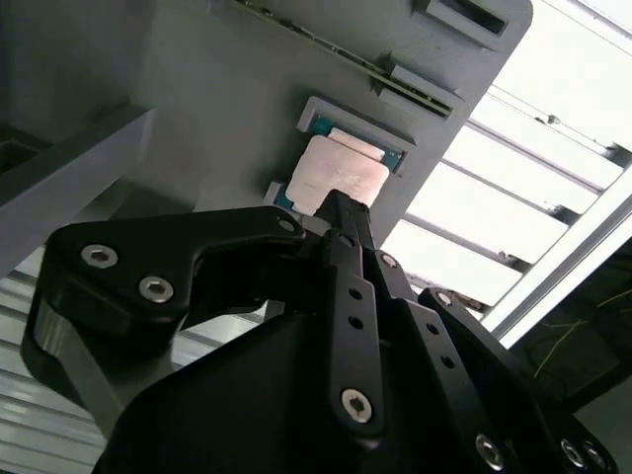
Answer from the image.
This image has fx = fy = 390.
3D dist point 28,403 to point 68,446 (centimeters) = 7.1
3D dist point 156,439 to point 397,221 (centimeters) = 18.8
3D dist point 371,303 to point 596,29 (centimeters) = 17.7
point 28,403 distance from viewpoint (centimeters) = 34.6
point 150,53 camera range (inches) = 7.1
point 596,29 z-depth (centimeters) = 17.4
